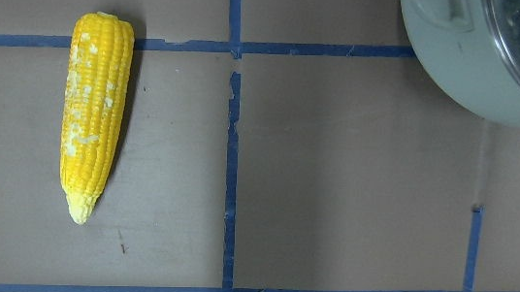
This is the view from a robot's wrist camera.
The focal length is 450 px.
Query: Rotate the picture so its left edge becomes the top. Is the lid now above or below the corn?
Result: Below.
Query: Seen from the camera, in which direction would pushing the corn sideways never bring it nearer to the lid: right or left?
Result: Left.
